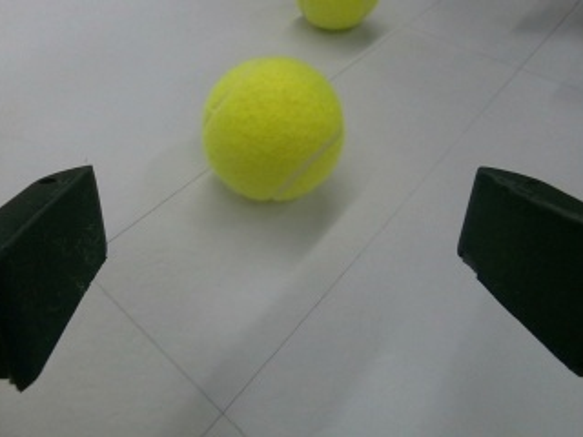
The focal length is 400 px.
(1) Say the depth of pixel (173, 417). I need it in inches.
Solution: 5.3
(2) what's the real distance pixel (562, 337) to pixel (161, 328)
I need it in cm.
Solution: 12.9
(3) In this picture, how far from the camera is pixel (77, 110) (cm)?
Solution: 23.4
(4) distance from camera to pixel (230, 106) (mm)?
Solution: 160
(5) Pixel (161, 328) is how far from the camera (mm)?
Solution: 153
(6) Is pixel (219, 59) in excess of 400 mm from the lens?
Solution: No.
